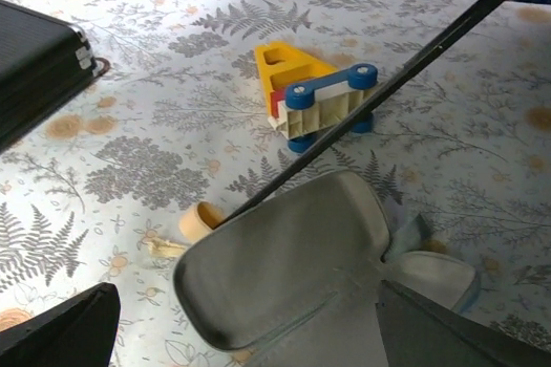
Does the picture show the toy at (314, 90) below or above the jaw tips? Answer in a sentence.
In the picture, the toy at (314, 90) is above the jaw tips.
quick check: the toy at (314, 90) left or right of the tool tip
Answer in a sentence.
Relative to my fingers, the toy at (314, 90) is on my right.
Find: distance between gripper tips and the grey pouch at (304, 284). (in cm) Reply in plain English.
Distance from the fingertips to the grey pouch at (304, 284): 19.7 centimetres.
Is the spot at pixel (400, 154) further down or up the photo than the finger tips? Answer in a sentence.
In the photo, the spot at pixel (400, 154) appears further up.
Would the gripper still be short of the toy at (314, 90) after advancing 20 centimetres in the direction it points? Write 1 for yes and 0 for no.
1
